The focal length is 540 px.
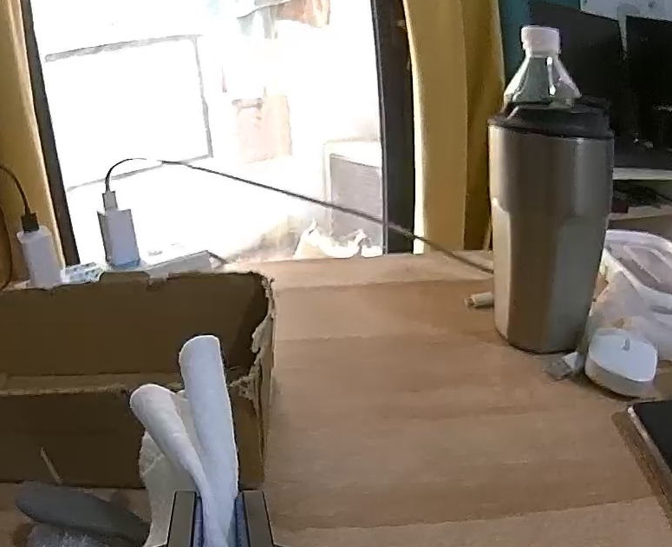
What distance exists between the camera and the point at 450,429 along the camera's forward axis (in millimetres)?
291

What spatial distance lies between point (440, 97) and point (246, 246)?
1.59 m

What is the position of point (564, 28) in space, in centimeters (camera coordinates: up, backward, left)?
(72.2, -134.7, -69.1)

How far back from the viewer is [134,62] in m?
1.89

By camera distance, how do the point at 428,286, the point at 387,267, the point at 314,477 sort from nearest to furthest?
the point at 314,477 → the point at 428,286 → the point at 387,267

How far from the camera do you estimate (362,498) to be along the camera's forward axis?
0.24 meters

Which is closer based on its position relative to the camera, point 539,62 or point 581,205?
point 581,205

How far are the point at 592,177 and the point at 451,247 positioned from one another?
2.482 feet

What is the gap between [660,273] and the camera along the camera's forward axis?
1.403 feet

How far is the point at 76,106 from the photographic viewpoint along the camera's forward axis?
188.5 cm

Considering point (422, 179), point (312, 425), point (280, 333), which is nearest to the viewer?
point (312, 425)

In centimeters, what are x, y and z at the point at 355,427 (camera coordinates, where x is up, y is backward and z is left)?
(-8.6, -29.4, -1.2)

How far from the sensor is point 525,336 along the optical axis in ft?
1.19

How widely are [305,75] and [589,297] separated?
1534 mm

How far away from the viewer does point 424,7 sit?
0.90 metres

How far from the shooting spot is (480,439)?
28.1 centimetres

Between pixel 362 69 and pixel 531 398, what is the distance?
151.2 cm

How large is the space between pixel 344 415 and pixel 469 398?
3.12 inches

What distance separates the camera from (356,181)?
2.00 meters

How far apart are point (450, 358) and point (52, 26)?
1996 millimetres

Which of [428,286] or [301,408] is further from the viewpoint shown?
[428,286]

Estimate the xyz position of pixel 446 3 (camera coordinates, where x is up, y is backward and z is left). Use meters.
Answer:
(0.496, -0.888, -0.224)

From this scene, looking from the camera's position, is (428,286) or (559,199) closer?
(559,199)
